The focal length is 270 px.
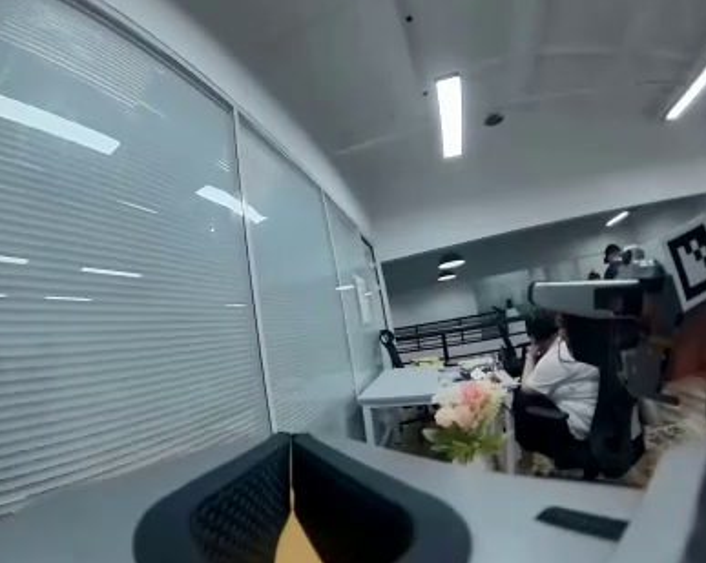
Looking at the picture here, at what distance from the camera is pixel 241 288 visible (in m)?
0.953

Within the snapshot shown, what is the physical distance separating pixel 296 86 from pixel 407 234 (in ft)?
7.992

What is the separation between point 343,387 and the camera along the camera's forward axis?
172.3 cm

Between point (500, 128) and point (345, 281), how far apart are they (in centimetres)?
335.2

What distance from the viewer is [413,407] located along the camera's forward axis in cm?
289.0

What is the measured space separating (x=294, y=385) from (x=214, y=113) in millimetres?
1276

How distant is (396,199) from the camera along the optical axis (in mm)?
4070

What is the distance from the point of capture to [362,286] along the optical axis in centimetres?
278.2

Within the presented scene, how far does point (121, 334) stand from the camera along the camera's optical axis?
1.559ft

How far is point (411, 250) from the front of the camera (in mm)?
4015

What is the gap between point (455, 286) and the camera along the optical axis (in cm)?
525.8

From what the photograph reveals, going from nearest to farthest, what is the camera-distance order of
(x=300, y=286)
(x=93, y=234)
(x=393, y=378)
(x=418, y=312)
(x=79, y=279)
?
(x=79, y=279) → (x=93, y=234) → (x=300, y=286) → (x=393, y=378) → (x=418, y=312)

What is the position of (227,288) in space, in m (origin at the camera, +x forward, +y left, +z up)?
(0.874, 0.427, -0.022)

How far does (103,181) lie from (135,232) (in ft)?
0.524

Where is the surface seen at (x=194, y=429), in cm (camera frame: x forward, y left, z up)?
(60.5, 41.8, -41.0)

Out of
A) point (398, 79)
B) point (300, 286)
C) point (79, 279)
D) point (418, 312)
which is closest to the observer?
point (79, 279)

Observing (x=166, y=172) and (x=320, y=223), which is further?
(x=320, y=223)

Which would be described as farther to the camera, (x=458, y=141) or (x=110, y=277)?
(x=458, y=141)

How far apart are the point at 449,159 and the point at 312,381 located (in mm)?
3764

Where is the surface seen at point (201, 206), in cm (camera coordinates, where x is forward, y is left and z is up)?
(83.1, 50.3, 26.8)

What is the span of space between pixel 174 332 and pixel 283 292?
2.122 ft

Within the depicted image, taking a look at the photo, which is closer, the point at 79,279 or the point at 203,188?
the point at 79,279

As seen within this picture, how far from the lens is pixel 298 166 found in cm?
182.4
